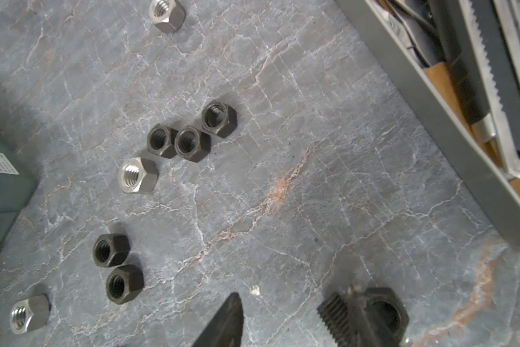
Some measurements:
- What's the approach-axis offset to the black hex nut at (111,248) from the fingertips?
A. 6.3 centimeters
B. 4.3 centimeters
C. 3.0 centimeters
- A
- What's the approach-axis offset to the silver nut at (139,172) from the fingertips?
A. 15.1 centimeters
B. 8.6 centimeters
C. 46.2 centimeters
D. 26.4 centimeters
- B
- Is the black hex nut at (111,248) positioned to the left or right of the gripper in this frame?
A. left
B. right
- A
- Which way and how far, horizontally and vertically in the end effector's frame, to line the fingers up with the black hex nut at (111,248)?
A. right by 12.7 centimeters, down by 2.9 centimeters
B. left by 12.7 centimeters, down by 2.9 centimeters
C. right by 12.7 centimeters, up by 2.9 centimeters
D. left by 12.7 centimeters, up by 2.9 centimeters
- B
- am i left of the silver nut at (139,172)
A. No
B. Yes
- A
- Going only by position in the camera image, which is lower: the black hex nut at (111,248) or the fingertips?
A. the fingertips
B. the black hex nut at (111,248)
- A
